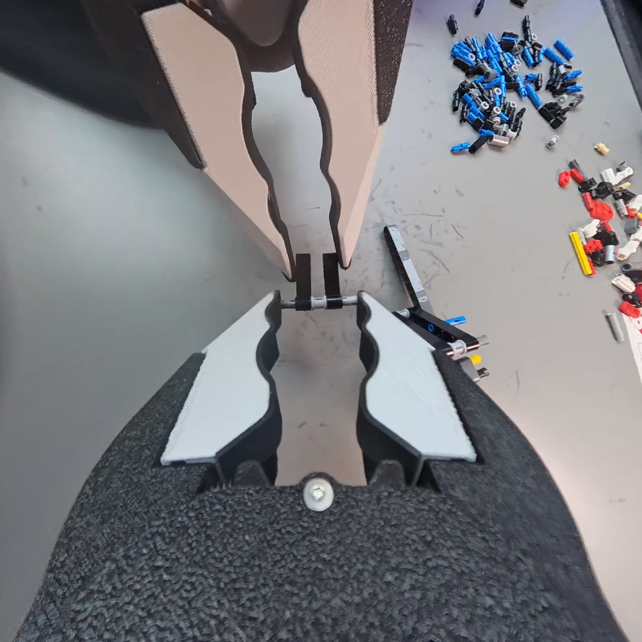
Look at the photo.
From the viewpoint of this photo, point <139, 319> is 157 mm away.
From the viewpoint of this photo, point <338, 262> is 145 mm away.
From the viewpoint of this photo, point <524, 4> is 285 mm away.
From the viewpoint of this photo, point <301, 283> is 145 mm away.
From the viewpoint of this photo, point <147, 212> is 169 mm away.
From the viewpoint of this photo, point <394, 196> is 211 mm away.
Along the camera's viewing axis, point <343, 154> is 106 mm out.
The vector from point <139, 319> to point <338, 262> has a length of 120 mm.
